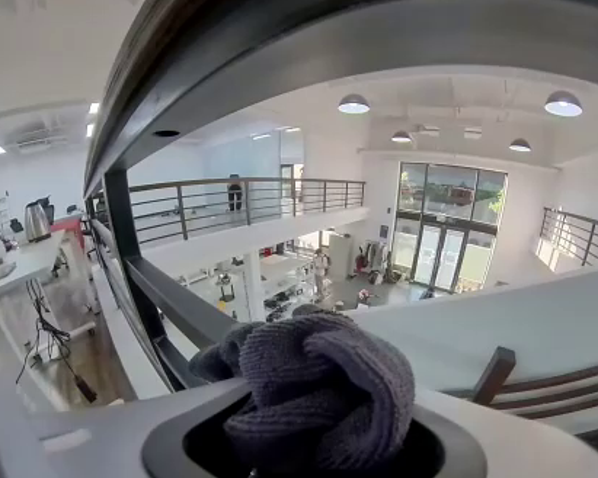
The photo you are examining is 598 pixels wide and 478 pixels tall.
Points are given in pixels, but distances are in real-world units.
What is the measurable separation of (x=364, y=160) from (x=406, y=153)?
4.828ft

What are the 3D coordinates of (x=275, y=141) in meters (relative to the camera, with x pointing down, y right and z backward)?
(-2.483, -0.600, -5.503)

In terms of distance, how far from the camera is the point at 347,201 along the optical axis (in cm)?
644.3

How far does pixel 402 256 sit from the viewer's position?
685.4 centimetres

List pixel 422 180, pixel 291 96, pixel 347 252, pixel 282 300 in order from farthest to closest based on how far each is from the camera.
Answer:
pixel 347 252 → pixel 422 180 → pixel 282 300 → pixel 291 96

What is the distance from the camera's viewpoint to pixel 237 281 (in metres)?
6.755

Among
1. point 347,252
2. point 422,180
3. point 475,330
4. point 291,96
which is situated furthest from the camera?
point 347,252

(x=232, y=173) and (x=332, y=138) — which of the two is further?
(x=232, y=173)

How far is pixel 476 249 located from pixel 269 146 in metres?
6.444

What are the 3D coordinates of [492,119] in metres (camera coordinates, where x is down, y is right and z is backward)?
(-3.068, 4.485, -3.949)

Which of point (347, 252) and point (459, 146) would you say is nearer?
point (459, 146)

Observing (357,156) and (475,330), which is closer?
(475,330)

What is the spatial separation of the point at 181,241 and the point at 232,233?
80.6cm

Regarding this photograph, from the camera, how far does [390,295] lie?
6275 millimetres

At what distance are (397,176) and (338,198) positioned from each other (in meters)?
2.052

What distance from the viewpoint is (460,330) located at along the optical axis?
115.2 cm

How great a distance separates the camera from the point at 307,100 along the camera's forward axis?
4.470 meters

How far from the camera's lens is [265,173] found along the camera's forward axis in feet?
19.182

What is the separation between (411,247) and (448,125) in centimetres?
376.6

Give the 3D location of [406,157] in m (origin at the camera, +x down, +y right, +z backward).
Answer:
(-2.469, 3.087, -5.967)

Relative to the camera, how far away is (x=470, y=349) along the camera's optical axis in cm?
110.5

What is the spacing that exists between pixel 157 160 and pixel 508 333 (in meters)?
8.253

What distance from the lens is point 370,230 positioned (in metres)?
7.223
